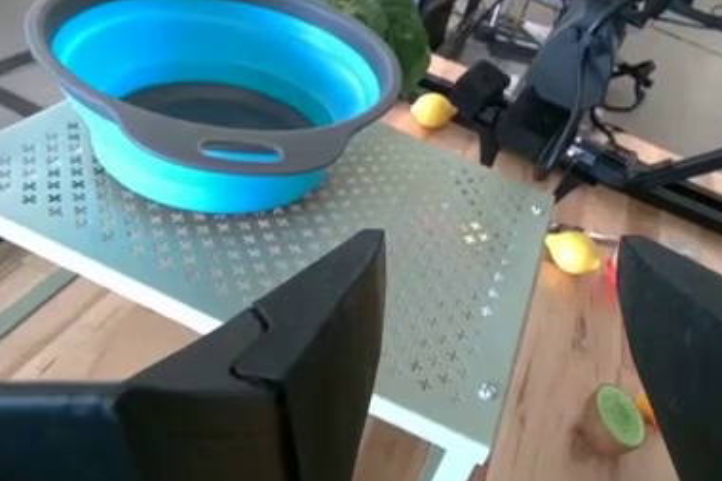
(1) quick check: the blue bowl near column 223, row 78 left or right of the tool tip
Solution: left
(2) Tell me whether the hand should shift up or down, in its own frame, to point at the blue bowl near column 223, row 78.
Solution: down
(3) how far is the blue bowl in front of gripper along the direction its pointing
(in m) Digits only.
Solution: 0.327
